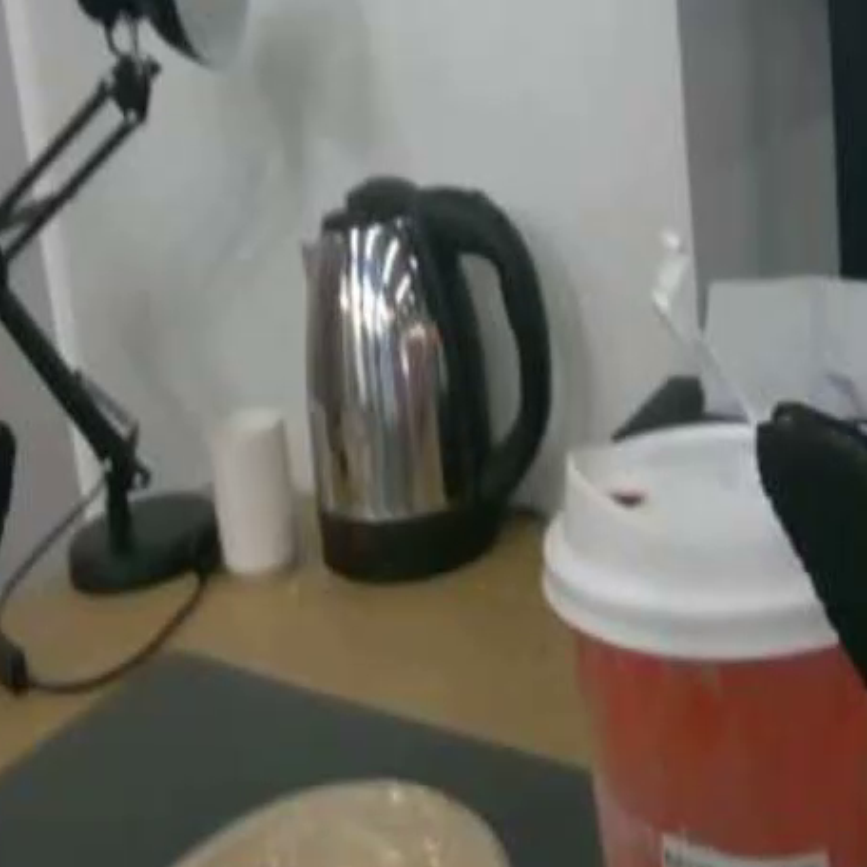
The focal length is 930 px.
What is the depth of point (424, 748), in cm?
54.1
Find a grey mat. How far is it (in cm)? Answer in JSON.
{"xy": [229, 767], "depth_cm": 56.3}
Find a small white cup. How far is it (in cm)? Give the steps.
Pixel: (257, 485)
Endpoints: (213, 497), (296, 489)
Size in the image = sqrt((296 - 213)**2 + (497 - 489)**2) = 83 px
Physical size ~ 7.1 cm
Distance = focal length * physical size / size in the image = 930 * 7.1 / 83 = 79.6 cm
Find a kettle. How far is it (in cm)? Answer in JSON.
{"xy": [423, 385], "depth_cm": 72.2}
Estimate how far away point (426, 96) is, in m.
0.808
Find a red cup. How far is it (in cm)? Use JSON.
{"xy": [725, 767], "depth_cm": 21.9}
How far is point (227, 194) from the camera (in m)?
0.994
